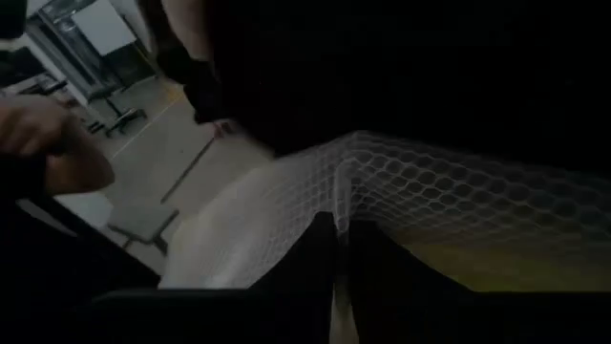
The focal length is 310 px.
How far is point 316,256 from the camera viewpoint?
72mm

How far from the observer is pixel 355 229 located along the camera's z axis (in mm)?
88

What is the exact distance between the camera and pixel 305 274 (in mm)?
64

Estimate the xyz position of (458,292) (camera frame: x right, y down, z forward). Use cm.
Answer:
(2.8, 2.2, 5.6)

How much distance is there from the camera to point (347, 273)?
0.295ft

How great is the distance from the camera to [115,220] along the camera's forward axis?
0.72 metres

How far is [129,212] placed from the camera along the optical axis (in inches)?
28.81

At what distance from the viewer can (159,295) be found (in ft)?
0.12

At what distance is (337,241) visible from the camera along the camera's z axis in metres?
0.09

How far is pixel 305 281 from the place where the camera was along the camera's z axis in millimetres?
61
